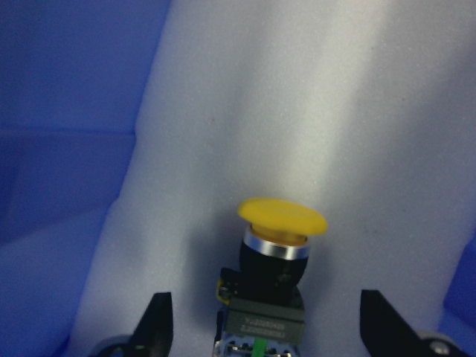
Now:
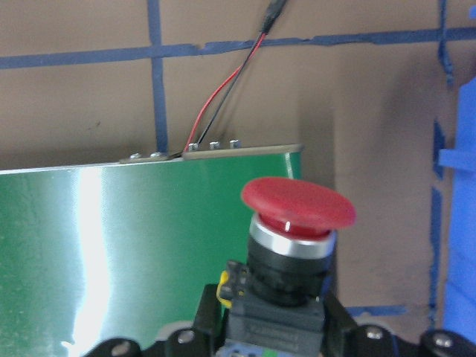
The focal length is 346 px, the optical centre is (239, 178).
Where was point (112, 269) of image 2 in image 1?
out of view
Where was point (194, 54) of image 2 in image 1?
out of view
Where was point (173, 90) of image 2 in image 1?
out of view
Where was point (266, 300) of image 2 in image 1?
moved
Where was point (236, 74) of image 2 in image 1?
out of view
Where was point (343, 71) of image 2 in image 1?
out of view
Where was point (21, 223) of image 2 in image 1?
out of view
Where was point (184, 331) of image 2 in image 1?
on the gripper
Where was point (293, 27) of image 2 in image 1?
out of view
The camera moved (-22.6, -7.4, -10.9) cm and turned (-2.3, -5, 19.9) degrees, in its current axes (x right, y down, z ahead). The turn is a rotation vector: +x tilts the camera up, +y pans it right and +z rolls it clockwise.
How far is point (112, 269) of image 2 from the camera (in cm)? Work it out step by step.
Same point in image 1: out of view, so can't triangulate
Depth ≈ 25.3 cm
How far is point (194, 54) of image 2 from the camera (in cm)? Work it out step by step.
Same point in image 1: out of view, so can't triangulate
Depth ≈ 29.4 cm
